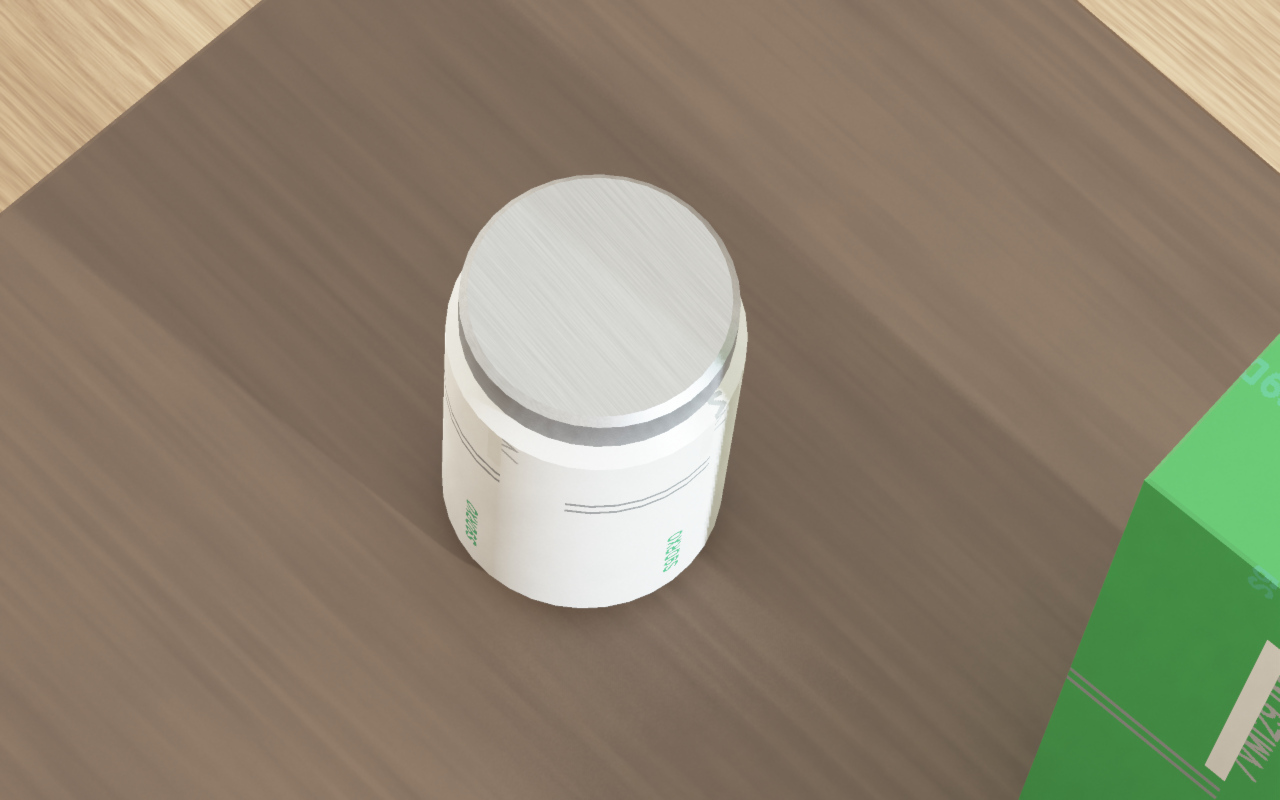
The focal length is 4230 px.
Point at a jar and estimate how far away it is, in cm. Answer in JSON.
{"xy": [591, 390], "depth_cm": 100.4}
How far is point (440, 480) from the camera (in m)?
1.12
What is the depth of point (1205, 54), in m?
2.19
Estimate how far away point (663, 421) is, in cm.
100.8
